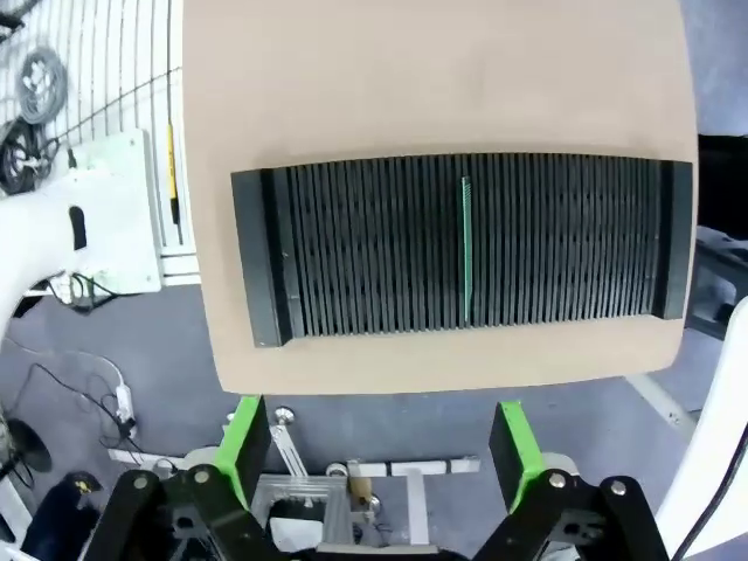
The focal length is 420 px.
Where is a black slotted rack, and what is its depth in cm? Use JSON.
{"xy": [351, 246], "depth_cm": 41.0}
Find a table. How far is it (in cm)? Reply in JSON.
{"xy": [433, 70], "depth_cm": 37.9}
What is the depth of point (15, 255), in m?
0.32
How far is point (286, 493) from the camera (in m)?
1.48
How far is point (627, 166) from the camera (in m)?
0.38
